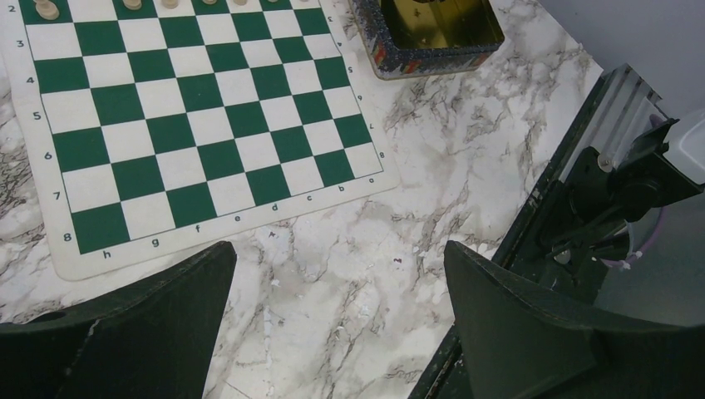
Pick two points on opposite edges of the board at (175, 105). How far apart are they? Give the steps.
Real size ~ 33.3 cm
Edge pixels: (26, 143), (356, 61)
Size in pixels = sqrt((356 - 26)**2 + (143 - 61)**2) = 340 px
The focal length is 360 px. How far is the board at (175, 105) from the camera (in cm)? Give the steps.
Distance from the camera = focal length * real size / size in pixels = 360 * 33.3 / 340 = 35.3 cm
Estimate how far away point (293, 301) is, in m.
0.345
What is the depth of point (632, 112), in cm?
60.5
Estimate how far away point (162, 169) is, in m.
0.335
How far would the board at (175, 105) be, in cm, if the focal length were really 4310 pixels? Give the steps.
Distance from the camera = focal length * real size / size in pixels = 4310 * 33.3 / 340 = 422.1 cm
